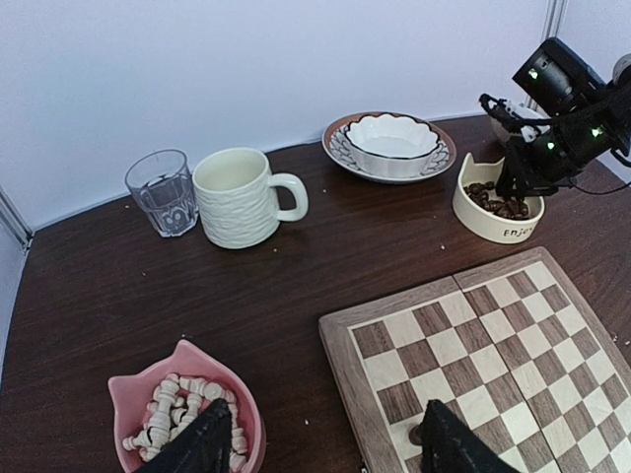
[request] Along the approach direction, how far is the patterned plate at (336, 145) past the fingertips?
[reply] 44.6 cm.
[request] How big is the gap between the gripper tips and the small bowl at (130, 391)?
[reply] 22.1 cm.
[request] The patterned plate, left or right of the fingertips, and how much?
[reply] Right 1.3 cm.
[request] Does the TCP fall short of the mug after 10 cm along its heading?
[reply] Yep.
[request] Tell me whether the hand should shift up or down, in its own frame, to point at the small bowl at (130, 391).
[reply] Down.
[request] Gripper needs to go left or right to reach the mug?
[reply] Left.
